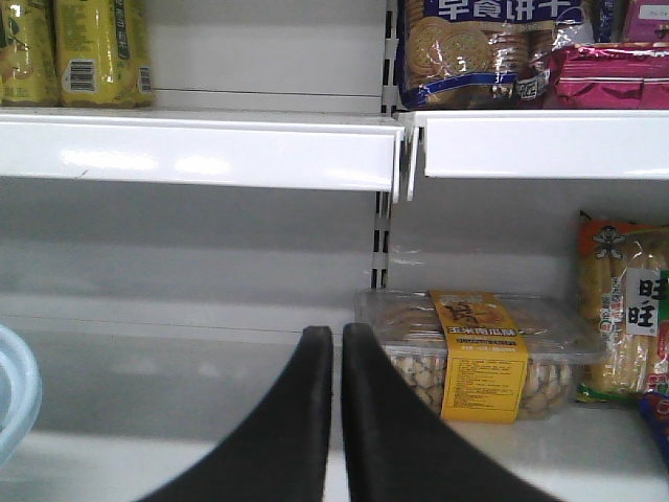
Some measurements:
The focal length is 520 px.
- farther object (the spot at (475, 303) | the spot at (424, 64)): the spot at (475, 303)
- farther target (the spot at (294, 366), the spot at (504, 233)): the spot at (504, 233)
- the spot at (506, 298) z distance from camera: 61.3 cm
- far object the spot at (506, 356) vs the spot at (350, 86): the spot at (350, 86)
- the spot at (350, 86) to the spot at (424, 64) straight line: 12.6 cm
